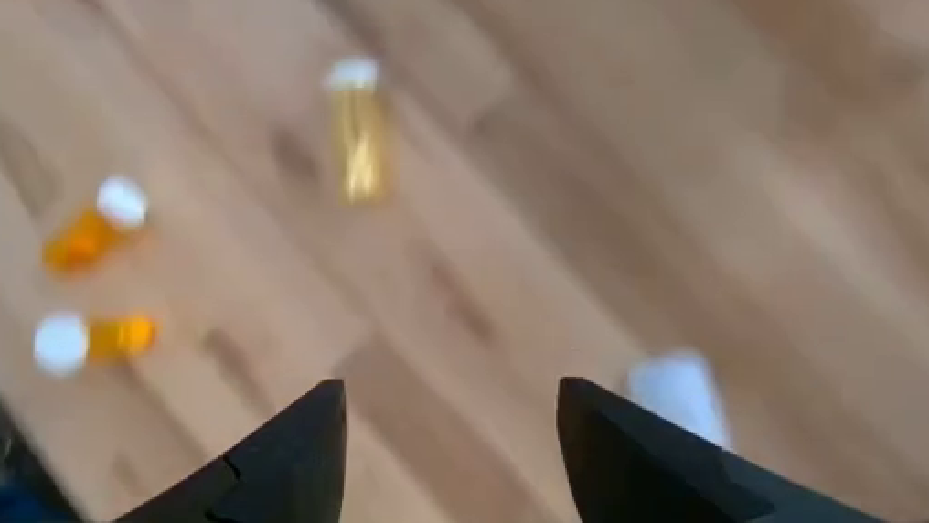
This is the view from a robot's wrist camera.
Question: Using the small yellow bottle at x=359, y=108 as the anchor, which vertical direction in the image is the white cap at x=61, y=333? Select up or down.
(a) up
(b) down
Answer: (b)

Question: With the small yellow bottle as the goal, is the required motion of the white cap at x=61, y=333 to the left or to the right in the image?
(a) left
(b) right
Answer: (b)

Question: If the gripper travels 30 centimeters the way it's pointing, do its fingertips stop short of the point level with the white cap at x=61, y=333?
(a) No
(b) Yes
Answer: (a)

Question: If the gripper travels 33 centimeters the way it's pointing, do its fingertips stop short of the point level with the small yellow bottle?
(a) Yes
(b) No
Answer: (b)

